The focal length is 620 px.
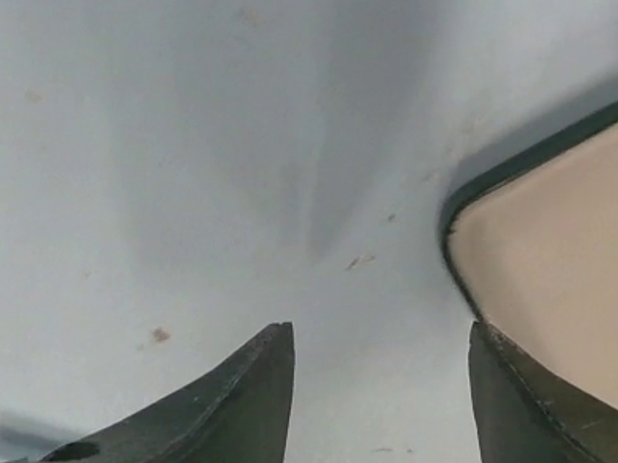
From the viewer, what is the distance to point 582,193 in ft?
0.519

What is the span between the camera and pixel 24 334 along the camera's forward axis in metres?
0.181

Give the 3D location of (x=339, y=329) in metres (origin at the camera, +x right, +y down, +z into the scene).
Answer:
(0.009, 0.028, 0.176)

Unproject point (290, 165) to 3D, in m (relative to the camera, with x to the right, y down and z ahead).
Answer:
(-0.004, -0.017, 0.162)

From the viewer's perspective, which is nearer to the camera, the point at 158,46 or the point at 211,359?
the point at 158,46

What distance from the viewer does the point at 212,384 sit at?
10.5 cm

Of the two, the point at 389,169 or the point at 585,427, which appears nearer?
the point at 585,427

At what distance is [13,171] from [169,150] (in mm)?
40

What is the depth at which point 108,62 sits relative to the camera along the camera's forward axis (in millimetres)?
157

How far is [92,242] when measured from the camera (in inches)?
6.77

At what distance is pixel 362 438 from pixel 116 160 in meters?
0.106

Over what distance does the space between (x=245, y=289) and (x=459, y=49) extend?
0.277 ft

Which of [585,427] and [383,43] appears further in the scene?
[383,43]

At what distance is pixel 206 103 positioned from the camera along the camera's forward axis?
0.521ft

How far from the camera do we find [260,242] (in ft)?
0.555

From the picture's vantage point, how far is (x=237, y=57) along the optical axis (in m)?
0.155

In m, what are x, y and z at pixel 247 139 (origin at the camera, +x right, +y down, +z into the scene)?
(-0.015, -0.023, 0.161)

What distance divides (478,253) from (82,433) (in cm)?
12.9

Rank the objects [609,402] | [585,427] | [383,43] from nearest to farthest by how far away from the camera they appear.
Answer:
[585,427]
[383,43]
[609,402]

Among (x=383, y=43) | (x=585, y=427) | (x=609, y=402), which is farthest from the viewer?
(x=609, y=402)

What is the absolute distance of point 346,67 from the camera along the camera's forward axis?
0.154m

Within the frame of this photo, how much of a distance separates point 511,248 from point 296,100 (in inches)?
2.73

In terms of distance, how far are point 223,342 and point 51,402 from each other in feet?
0.181
